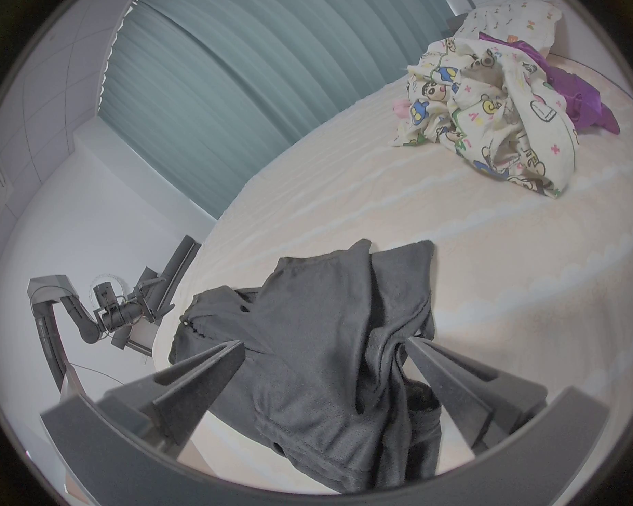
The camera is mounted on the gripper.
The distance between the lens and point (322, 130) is 0.829 meters.
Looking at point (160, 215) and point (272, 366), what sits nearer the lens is point (272, 366).
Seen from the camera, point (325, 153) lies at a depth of 0.497 meters.
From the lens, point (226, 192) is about 2.006 meters away.
